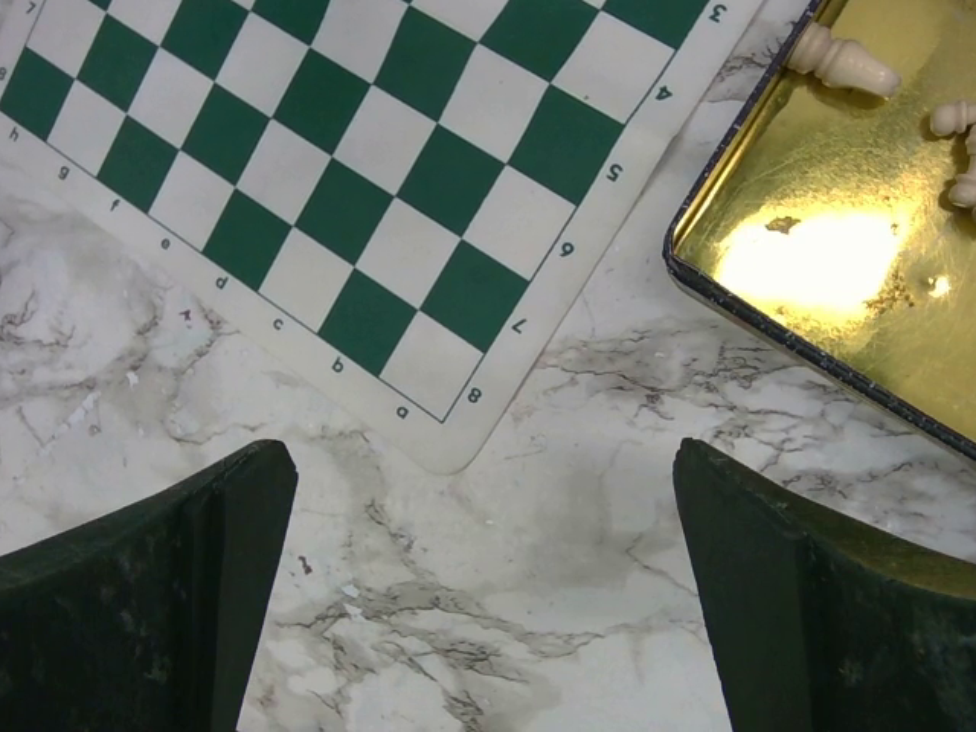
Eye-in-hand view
Operator: gripper pushed 7 cm where it points... still short of the gold tin seen at (821,243)? Write 1 for yes and 0 for no.
Robot: 1
Operator: how far is the pale pawn seen at (830,57) in front of gripper along the direction its pointing
Robot: Estimated 15.7 cm.
Operator: The board seen at (372,160) within 10 cm of the fingers' ends? Write 1 for yes and 0 for no.
Robot: 0
Operator: How far laterally do the gripper fingers have to travel to be aligned with the pale pawn seen at (830,57)?
Robot: Just about 12.3 cm right.
